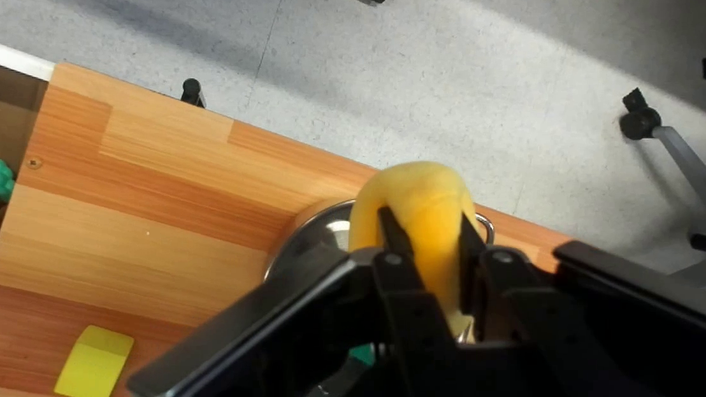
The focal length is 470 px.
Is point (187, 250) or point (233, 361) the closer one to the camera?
point (233, 361)

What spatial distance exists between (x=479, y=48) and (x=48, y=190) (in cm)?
86.1

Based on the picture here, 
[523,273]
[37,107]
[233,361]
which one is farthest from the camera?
[37,107]

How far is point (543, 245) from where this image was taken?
37.0cm

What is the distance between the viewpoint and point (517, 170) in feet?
3.296

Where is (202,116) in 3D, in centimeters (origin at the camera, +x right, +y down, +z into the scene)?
(-9.6, -5.2, 29.6)

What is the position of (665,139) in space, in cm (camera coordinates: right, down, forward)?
(66.4, -12.6, 99.2)

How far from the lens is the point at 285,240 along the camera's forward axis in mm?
303

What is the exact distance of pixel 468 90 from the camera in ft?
3.138

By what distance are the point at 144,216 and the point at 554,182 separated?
936mm

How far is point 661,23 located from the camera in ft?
3.506

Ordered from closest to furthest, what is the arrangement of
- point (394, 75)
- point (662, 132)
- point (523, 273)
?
point (523, 273), point (394, 75), point (662, 132)

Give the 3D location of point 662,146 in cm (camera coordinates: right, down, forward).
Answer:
(73.2, -12.4, 110.3)

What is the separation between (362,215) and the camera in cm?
18.2

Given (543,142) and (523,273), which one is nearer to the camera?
(523,273)

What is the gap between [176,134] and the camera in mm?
293

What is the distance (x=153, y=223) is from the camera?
29.8 cm

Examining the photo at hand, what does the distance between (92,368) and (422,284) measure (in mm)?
244

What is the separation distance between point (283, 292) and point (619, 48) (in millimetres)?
1174

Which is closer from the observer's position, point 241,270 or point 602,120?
point 241,270

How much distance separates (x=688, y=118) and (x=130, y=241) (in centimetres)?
126.8

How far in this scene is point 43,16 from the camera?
0.748 m

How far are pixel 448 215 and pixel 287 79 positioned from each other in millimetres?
754
